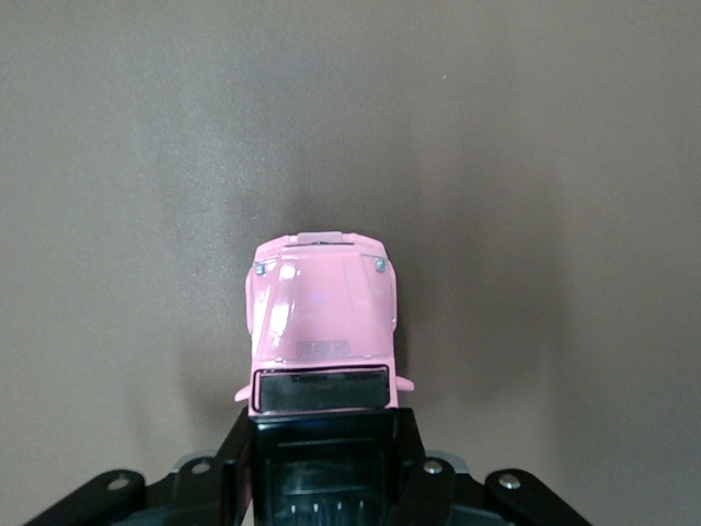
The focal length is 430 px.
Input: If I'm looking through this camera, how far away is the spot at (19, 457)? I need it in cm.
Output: 16.0
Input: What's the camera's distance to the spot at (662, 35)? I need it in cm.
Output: 16.4
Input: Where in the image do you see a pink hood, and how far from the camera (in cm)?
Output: (321, 312), 12.9 centimeters
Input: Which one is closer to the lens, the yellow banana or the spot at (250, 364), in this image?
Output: Not in view.
